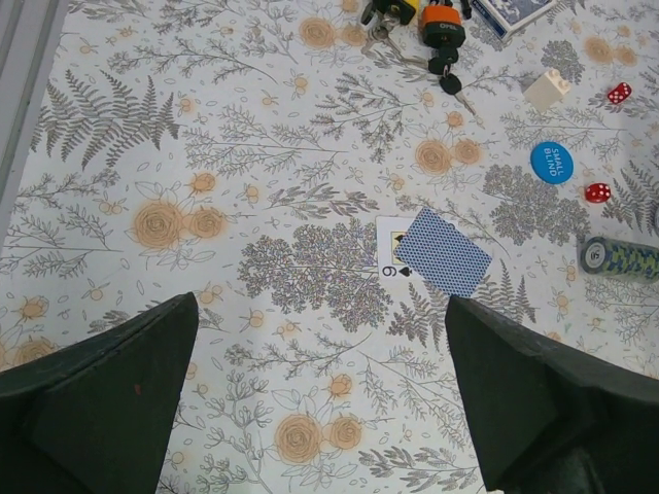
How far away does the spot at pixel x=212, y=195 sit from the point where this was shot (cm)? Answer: Approx. 40.6 cm
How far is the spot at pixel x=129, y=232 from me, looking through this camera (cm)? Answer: Approx. 38.3 cm
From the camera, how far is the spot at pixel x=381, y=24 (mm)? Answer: Approx. 490 mm
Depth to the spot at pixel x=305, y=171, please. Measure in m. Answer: Approx. 0.430 m
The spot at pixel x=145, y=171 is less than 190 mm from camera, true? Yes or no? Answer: No
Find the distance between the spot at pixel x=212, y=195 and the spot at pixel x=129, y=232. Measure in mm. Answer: Approx. 79 mm
